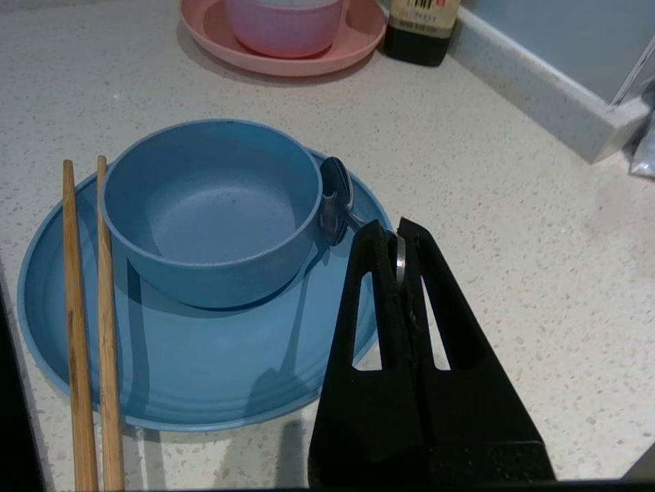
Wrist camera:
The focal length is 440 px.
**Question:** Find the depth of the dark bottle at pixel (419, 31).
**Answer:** Roughly 39.4 centimeters.

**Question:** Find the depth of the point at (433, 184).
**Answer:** Roughly 32.3 centimeters.

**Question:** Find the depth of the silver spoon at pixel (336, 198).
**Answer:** Roughly 24.6 centimeters.

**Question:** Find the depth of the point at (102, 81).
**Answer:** Roughly 37.6 centimeters.

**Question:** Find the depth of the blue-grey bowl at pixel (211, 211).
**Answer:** Roughly 27.7 centimeters.

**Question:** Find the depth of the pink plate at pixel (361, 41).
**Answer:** Roughly 41.2 centimeters.

